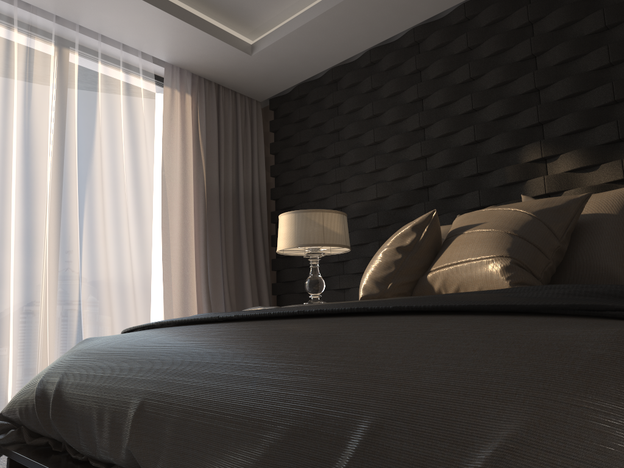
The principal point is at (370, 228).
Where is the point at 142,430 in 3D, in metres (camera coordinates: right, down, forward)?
(-0.46, 0.41, 1.08)

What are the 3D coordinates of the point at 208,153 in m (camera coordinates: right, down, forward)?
(-1.26, -0.59, 4.16)

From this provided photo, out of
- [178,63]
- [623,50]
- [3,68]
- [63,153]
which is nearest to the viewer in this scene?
[623,50]

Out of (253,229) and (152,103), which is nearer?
(152,103)

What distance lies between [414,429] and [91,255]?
3.23 m

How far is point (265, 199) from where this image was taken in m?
4.57

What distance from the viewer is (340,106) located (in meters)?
4.08

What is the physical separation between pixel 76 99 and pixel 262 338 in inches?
117

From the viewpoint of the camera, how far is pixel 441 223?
10.9 feet

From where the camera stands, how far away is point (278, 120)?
4565mm

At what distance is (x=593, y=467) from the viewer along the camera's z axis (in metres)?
0.52

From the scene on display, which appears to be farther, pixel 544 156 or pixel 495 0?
pixel 495 0

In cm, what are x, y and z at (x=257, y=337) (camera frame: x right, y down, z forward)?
(-23, 22, 106)

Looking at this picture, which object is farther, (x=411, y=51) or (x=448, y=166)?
(x=411, y=51)

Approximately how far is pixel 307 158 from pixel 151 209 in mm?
1225

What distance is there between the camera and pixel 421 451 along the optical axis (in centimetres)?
64

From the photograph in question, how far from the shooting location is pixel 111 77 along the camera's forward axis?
3.58m

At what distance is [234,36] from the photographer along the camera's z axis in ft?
12.4

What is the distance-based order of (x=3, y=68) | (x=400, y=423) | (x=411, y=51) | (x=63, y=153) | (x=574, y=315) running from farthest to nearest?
1. (x=411, y=51)
2. (x=63, y=153)
3. (x=3, y=68)
4. (x=574, y=315)
5. (x=400, y=423)

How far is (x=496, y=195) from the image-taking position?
3.08 m

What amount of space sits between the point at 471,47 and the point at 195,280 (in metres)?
2.45

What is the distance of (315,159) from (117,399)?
316 centimetres

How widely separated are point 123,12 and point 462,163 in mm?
2277
